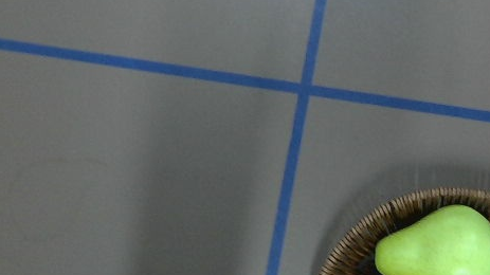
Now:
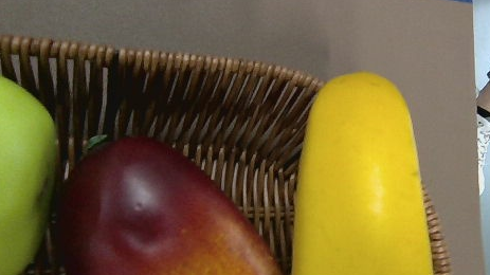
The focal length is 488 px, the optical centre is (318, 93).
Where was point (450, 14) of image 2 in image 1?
out of view
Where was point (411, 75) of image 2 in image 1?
out of view
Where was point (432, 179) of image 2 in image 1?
out of view
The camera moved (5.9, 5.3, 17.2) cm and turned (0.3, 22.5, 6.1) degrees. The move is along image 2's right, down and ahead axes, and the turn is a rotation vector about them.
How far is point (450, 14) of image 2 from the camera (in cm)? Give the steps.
Same point in image 1: out of view, so can't triangulate
Depth by eye ≈ 31.9 cm
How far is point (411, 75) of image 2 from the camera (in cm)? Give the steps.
Same point in image 1: out of view, so can't triangulate
Depth by eye ≈ 30.1 cm
